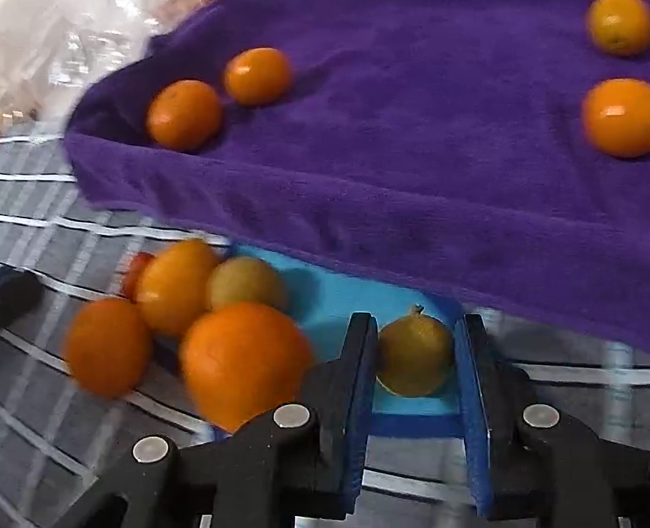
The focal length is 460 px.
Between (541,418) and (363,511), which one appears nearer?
(541,418)

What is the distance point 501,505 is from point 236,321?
86mm

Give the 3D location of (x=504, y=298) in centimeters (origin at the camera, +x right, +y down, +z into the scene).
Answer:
(5.3, 1.1, 13.1)

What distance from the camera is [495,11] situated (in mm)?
231

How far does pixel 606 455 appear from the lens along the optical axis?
0.211 ft

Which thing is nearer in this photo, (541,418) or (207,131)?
(541,418)

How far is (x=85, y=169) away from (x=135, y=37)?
171 millimetres

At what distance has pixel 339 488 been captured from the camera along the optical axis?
0.071 meters

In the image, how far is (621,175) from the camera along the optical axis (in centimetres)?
14.3

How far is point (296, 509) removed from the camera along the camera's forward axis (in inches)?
2.85

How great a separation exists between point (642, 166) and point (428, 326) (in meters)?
0.103

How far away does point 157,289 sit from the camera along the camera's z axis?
163 mm

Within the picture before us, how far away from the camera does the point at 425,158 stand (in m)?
0.180

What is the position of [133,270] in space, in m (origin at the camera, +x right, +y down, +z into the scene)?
(-0.081, 0.004, 0.183)

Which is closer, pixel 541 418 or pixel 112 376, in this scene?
pixel 541 418

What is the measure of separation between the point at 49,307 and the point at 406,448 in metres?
0.198

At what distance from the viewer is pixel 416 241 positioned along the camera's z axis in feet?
0.441
